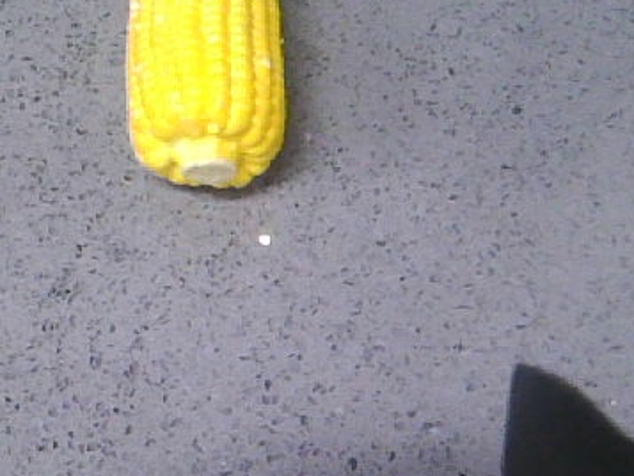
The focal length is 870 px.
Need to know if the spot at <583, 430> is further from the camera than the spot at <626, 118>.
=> No.
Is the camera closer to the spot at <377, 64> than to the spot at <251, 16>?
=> No.
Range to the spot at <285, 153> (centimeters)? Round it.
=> About 30cm.
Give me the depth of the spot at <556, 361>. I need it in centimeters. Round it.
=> About 27cm.
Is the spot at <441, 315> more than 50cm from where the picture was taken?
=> No.
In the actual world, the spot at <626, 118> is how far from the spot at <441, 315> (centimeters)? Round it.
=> About 10cm.
